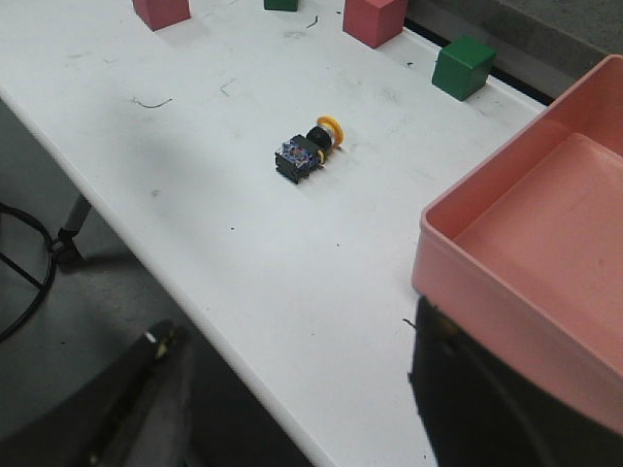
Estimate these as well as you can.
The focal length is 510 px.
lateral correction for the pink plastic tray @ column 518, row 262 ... right
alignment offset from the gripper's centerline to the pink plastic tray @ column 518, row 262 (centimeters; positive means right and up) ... (20.9, -13.9)
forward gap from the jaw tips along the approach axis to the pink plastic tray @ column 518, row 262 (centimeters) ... 33.7
